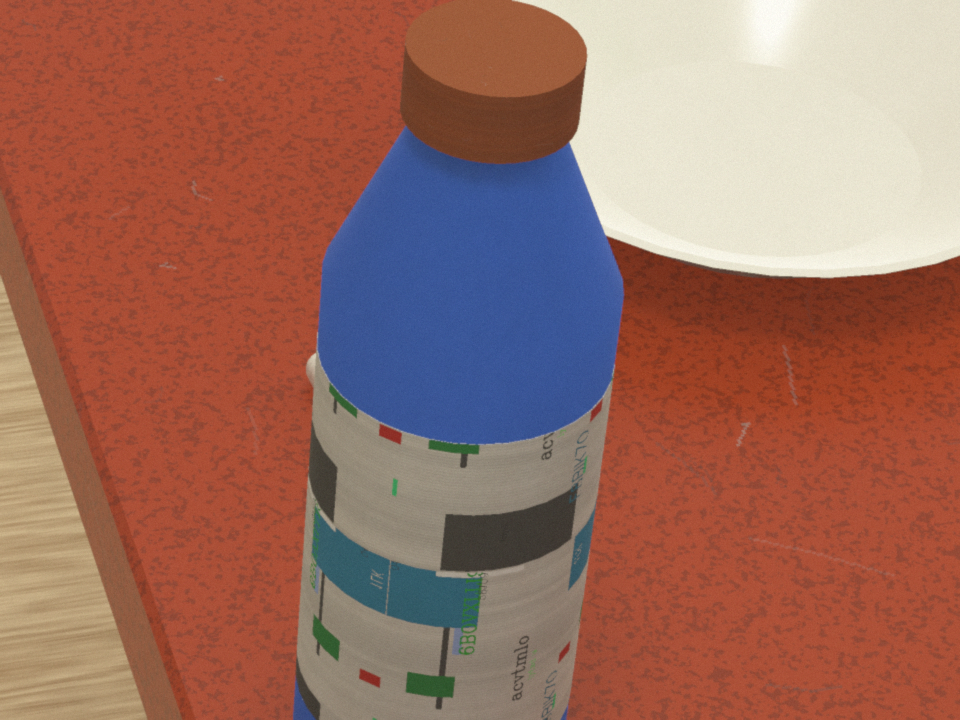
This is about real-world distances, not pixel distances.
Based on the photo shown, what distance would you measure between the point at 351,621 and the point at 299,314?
6.18 inches

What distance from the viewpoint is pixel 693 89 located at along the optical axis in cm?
81.6

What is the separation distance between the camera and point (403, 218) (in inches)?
21.58

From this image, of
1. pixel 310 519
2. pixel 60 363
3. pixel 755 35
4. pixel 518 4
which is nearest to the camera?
pixel 518 4

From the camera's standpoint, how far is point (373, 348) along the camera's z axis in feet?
1.818

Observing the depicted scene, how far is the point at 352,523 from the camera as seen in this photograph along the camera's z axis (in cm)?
57.9

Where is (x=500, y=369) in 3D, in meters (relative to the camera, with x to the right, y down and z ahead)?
(0.003, 0.002, 0.550)

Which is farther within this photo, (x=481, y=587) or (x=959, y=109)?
(x=959, y=109)

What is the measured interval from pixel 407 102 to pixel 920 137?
0.290 meters

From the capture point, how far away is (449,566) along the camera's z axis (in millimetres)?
576

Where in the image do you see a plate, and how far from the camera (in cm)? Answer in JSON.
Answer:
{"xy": [773, 131], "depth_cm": 80.4}

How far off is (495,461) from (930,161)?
26.6 centimetres

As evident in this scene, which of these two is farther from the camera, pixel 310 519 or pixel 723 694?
pixel 723 694

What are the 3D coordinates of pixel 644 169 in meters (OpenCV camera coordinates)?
(0.039, -0.045, 0.787)

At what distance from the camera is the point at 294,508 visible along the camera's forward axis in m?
0.685

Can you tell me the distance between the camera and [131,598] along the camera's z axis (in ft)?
2.206

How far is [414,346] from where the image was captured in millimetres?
550

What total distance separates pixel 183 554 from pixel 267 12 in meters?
0.208
